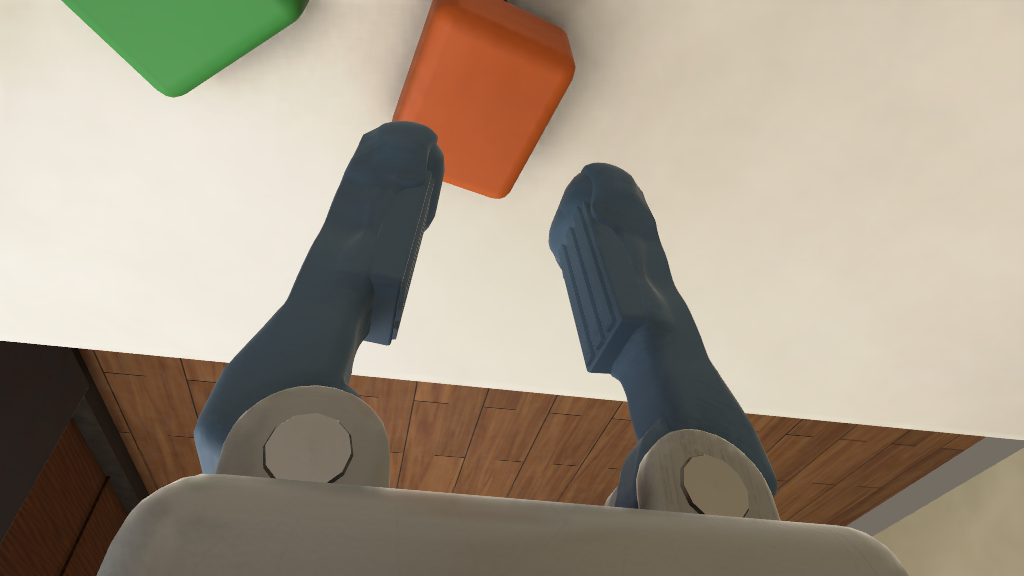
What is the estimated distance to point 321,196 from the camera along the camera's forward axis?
0.677 feet

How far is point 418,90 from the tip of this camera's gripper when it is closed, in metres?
0.05

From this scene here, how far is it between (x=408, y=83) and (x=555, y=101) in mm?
40

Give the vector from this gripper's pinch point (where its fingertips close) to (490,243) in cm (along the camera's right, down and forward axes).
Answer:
(-0.6, 0.3, 10.4)

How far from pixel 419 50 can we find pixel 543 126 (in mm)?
39

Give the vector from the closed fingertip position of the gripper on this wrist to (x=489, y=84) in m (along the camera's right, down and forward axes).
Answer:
(-0.003, -0.033, 0.030)

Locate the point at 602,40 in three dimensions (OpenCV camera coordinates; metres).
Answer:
(0.027, -0.073, 0.170)

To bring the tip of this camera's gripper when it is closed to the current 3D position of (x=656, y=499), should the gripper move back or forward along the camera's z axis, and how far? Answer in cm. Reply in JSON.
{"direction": "back", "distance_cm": 5.1}

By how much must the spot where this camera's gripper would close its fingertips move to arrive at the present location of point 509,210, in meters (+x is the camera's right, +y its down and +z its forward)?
(0.002, -0.008, 0.093)

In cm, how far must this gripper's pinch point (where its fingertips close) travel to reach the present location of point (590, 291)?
3.2

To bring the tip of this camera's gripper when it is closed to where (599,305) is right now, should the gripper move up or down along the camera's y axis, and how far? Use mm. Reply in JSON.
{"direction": "down", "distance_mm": 23}

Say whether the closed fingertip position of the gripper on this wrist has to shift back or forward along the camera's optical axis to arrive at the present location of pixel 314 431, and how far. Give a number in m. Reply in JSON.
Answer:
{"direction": "back", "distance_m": 0.057}

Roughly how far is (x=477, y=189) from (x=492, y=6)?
5.1 centimetres

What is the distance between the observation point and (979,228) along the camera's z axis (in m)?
0.23

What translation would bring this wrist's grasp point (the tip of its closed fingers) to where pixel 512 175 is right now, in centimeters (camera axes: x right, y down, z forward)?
(0.3, -1.3, 5.1)

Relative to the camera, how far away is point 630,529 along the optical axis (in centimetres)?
5.1

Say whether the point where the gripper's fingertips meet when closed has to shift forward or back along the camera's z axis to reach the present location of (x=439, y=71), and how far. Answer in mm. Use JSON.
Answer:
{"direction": "forward", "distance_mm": 27}

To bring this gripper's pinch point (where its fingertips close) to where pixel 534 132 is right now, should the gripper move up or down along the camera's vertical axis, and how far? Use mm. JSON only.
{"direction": "up", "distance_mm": 23}

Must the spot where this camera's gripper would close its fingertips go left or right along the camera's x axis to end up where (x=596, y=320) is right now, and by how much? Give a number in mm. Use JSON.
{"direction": "right", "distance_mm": 17}

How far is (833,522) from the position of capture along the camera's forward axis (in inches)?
114.38
